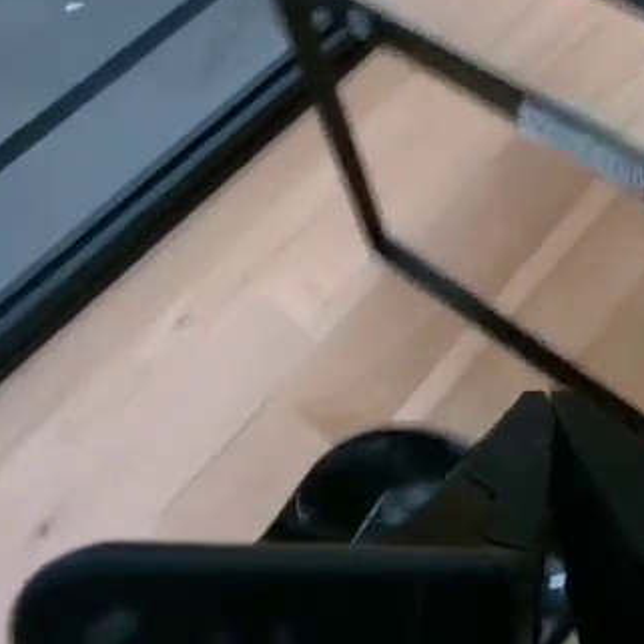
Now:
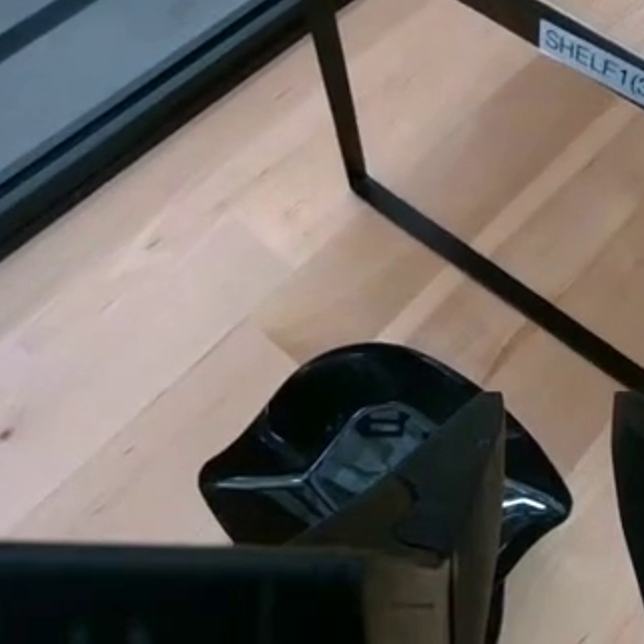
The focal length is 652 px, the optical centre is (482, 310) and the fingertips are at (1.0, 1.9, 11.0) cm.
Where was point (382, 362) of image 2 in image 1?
[405, 451]
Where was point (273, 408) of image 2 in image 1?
[302, 497]
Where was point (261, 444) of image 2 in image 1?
[292, 528]
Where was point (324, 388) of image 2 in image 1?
[350, 477]
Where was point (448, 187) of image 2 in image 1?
[467, 244]
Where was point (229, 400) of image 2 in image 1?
[261, 481]
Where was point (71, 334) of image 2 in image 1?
[104, 421]
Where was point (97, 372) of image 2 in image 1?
[131, 459]
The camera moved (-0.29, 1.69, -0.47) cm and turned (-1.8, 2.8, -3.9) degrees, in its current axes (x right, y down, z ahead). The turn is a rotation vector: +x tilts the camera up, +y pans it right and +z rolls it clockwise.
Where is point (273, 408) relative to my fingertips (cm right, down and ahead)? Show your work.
Same point in image 1: (302, 497)
Lens distortion: small
With the camera's turn undone = (302, 497) rotated by (1.8, -2.8, 3.9) degrees = (257, 464)
Parallax in y = 464 - 408 = 56 px
Pixels from centre = 464 - 310 = 154 px
Depth = (focal length * move down - pixels from centre * move ahead) / parallax = (652 * 1.69 - 154 * (-0.47)) / 56 = (1101.88 - (-72.38)) / 56 = 1174.26 / 56 = 21.0 cm
Right of the camera = (x - centre x) * depth / focal length = (273 - 482) * 21.0 / 652 = -6.7 cm
Down from the camera = (y - centre y) * depth / focal length = (408 - 310) * 21.0 / 652 = 3.2 cm
From the fingertips = (right, down, depth) - fingertips = (-6.7, 3.2, 21.0) - (1.0, 1.9, 11.0) = (-7.7, 1.3, 10.0) cm
Would closing now pinch that exact spot? no
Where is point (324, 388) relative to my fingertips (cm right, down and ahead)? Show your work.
Same point in image 1: (350, 477)
Lens distortion: small
With the camera's turn undone = (350, 477) rotated by (1.8, -2.8, 3.9) degrees = (307, 447)
Parallax in y = 447 - 388 = 59 px
Pixels from centre = 447 - 310 = 137 px
Depth = (focal length * move down - pixels from centre * move ahead) / parallax = (652 * 1.69 - 137 * (-0.47)) / 59 = (1101.88 - (-64.39)) / 59 = 1166.27 / 59 = 19.8 cm
Right of the camera = (x - centre x) * depth / focal length = (324 - 482) * 19.8 / 652 = -4.8 cm
Down from the camera = (y - centre y) * depth / focal length = (388 - 310) * 19.8 / 652 = 2.4 cm
From the fingertips = (right, down, depth) - fingertips = (-4.8, 2.4, 19.8) - (1.0, 1.9, 11.0) = (-5.8, 0.5, 8.8) cm
Would closing now pinch that exact spot? no
